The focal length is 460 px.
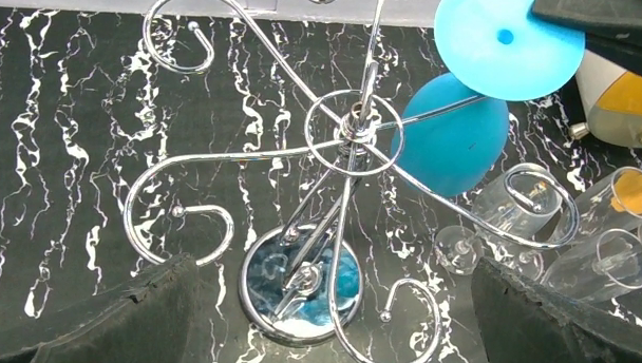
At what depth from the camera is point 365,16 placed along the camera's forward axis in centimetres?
74.1

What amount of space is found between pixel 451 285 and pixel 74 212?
1.507ft

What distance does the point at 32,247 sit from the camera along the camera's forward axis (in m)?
0.514

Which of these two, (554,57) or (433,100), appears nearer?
(554,57)

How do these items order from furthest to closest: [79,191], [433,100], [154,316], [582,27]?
[79,191]
[433,100]
[582,27]
[154,316]

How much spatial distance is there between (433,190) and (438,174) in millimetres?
20

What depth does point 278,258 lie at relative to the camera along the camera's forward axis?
525 mm

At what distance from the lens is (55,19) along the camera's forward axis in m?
0.661

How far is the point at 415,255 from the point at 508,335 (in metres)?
0.466

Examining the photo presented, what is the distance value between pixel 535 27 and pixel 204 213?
42.8 centimetres

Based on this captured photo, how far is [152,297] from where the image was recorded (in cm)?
11.3

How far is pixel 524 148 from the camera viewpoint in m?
0.674

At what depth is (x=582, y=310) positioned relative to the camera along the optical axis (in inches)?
3.66

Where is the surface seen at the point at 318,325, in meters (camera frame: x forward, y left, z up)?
(0.495, 0.002, -0.159)

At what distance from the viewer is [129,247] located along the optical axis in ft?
1.731

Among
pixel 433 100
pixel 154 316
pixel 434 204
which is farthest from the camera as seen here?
pixel 434 204

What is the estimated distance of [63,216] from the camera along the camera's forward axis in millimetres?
534

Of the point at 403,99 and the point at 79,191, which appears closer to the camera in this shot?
the point at 79,191

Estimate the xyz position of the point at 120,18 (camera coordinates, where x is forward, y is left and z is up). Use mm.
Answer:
(679, 285, 233)

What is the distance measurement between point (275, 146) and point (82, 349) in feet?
1.769

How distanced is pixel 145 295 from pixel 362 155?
6.38 inches

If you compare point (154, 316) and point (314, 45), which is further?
point (314, 45)

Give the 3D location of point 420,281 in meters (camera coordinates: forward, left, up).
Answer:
(0.556, -0.124, -0.124)
